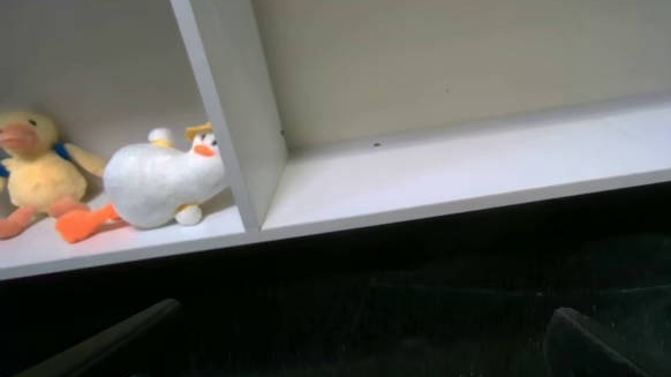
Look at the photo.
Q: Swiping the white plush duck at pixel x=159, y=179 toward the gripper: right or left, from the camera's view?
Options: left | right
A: right
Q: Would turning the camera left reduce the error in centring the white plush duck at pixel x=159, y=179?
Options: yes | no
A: yes
